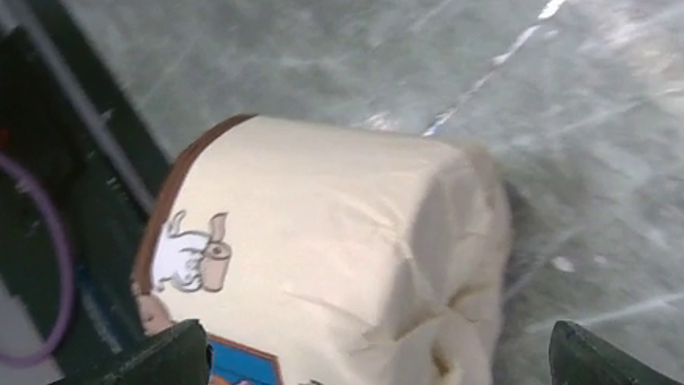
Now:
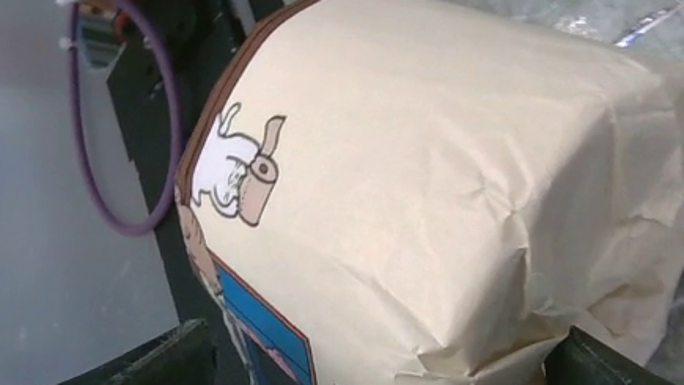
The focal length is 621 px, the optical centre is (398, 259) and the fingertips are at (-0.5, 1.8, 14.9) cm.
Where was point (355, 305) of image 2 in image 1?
[310, 318]
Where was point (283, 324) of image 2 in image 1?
[252, 355]
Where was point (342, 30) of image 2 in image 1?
[252, 149]
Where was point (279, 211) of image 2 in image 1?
[237, 275]
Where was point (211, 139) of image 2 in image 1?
[163, 240]
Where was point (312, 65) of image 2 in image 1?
[237, 175]
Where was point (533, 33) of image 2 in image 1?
[375, 134]
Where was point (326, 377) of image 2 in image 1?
[292, 382]
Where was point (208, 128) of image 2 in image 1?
[158, 233]
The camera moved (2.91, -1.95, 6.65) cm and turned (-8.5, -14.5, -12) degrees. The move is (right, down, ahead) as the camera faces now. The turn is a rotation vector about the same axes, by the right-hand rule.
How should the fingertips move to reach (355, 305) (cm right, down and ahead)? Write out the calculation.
Match in image 1: (310, 318)
Lens distortion: small
Corrected for the turn = (310, 318) rotated by (8.5, 14.5, 12) degrees = (467, 223)
Disparity in x = 467 − 355 = 112 px
Pixels from centre = 467 − 398 = 69 px
Depth = (focal length × move right − pixels from centre × move ahead) ÷ disparity = (621 × 2.91 − 69 × 6.65) ÷ 112 = (1807.11 − 458.85) ÷ 112 = 1348.26 ÷ 112 = 12.0 cm
Right of the camera = (x − centre x) × depth ÷ focal length = (355 − 398) × 12.0 ÷ 621 = -0.8 cm
Down from the camera = (y − centre y) × depth ÷ focal length = (305 − 259) × 12.0 ÷ 621 = 0.9 cm
From the fingertips = (right, down, depth) − fingertips = (-0.8, 0.9, 12.0) − (-0.5, 1.8, 14.9) = (-0.3, -0.9, -2.9) cm
Between the fingers? no
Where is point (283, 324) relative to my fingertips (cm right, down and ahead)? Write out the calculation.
Match in image 1: (252, 355)
Lens distortion: small
Corrected for the turn = (252, 355) rotated by (8.5, 14.5, 12) degrees = (405, 246)
Disparity in x = 405 − 283 = 122 px
Pixels from centre = 405 − 398 = 7 px
Depth = (focal length × move right − pixels from centre × move ahead) ÷ disparity = (621 × 2.91 − 7 × 6.65) ÷ 122 = (1807.11 − 46.55) ÷ 122 = 1760.56 ÷ 122 = 14.4 cm
Right of the camera = (x − centre x) × depth ÷ focal length = (283 − 398) × 14.4 ÷ 621 = -2.7 cm
Down from the camera = (y − centre y) × depth ÷ focal length = (324 − 259) × 14.4 ÷ 621 = 1.5 cm
From the fingertips = (right, down, depth) − fingertips = (-2.7, 1.5, 14.4) − (-0.5, 1.8, 14.9) = (-2.2, -0.3, -0.5) cm
Between the fingers? maybe
